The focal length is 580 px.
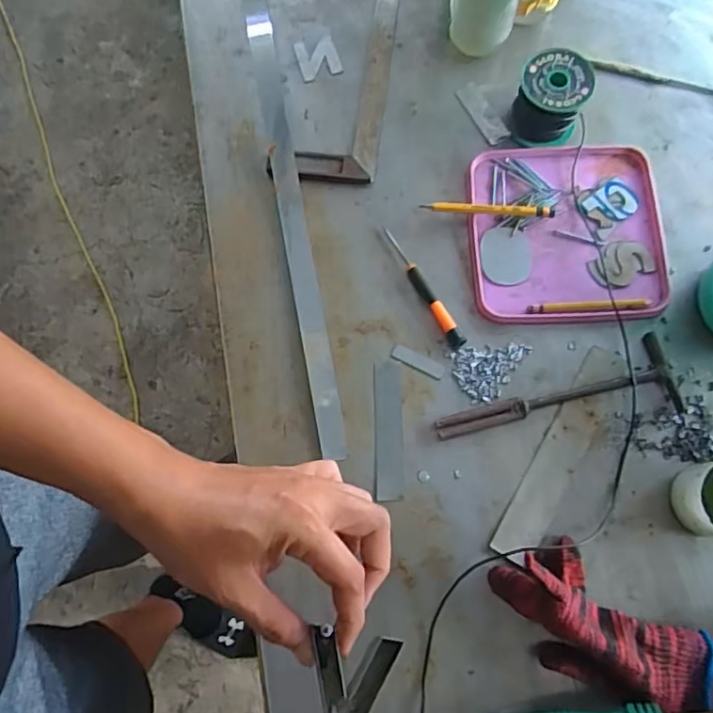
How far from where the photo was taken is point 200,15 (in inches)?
27.44

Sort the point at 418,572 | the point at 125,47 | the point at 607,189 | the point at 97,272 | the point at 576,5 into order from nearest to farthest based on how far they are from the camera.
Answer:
the point at 418,572 → the point at 607,189 → the point at 576,5 → the point at 97,272 → the point at 125,47

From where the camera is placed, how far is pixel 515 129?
0.618 meters

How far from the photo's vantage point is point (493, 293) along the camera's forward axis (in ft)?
1.887

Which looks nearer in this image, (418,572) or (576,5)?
(418,572)

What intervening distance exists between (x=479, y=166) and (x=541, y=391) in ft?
0.805

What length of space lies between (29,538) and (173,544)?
11.15 inches

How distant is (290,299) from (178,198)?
1.011 m

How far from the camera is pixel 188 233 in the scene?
56.65 inches

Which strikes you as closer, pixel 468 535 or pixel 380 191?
pixel 468 535

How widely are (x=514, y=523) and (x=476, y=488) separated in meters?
0.045

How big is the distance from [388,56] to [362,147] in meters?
0.124

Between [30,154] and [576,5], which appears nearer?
[576,5]

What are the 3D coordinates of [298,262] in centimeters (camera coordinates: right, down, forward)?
(-5.9, -9.6, 59.8)

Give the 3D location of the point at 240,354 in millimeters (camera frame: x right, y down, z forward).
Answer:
(-114, -2, 574)

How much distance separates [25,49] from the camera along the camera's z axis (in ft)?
5.220

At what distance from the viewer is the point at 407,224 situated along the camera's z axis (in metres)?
0.605

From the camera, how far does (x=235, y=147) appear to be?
63.7cm

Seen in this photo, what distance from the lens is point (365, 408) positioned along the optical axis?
0.557 metres

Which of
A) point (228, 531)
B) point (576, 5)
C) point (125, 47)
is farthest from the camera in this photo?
point (125, 47)

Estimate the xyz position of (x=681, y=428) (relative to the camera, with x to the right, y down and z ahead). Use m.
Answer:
(0.300, 0.066, 0.539)

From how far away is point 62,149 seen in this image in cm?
151.6

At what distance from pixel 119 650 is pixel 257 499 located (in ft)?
1.893
